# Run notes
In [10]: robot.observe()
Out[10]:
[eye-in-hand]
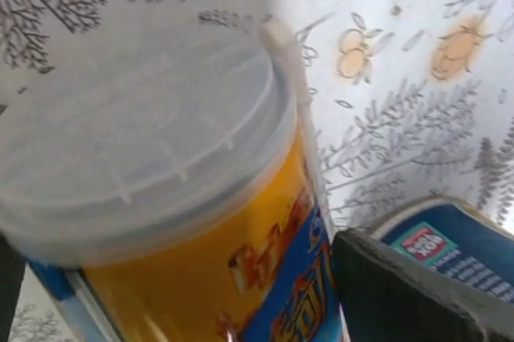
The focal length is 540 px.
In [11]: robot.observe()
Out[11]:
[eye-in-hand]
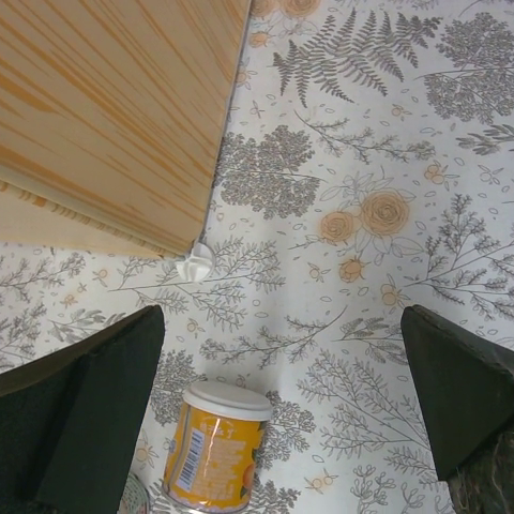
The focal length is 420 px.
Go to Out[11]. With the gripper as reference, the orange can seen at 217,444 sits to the left.
